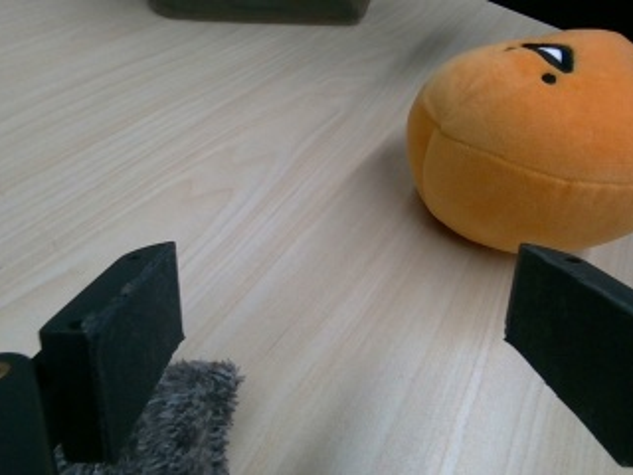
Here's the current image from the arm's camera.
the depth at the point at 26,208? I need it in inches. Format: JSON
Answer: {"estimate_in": 8.1}
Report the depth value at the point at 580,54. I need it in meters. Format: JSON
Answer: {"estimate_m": 0.180}
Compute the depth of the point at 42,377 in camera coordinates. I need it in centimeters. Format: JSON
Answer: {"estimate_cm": 6.4}
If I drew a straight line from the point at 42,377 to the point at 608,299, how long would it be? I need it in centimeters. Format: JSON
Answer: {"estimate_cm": 9.2}
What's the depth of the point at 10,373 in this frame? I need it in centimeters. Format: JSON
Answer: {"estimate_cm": 6.1}
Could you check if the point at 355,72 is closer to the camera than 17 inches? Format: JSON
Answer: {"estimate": true}
